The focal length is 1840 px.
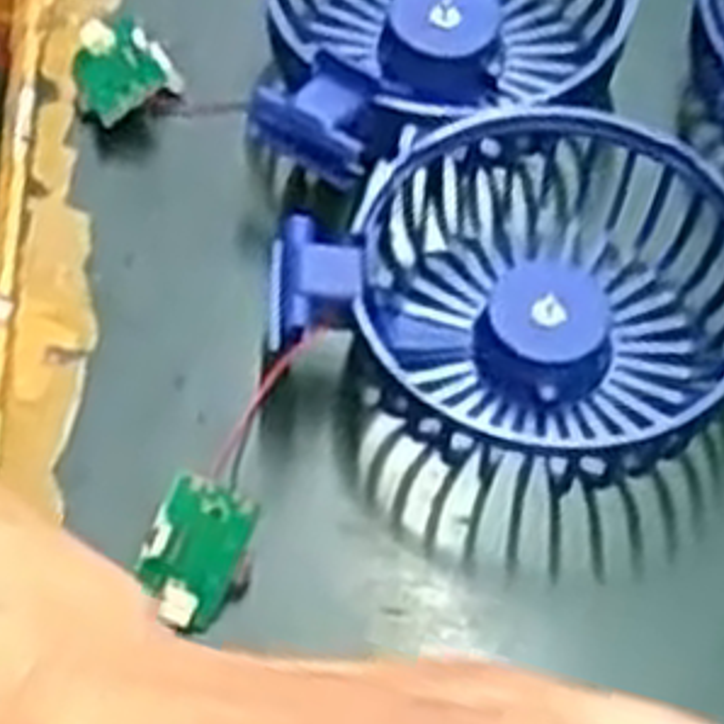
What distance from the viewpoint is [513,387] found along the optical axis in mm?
416

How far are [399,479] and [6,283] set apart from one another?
105mm

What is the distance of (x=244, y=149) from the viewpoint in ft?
1.508

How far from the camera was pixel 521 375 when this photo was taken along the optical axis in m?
0.413

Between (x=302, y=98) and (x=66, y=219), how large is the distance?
0.066 metres

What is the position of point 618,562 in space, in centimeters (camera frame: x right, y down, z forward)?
(5.6, 4.4, 41.0)

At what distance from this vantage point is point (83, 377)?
426 millimetres

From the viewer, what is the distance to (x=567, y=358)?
1.351 feet

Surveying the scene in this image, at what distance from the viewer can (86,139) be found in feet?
1.509

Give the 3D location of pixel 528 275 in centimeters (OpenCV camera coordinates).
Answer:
(3.7, -1.9, 42.3)

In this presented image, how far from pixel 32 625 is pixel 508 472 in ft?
0.473

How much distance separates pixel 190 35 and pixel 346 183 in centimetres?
7.0

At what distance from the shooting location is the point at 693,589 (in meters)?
0.407

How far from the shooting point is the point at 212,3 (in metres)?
0.473

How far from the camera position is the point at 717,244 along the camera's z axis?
0.433 metres

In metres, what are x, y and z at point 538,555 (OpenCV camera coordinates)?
(0.039, 0.043, 0.411)
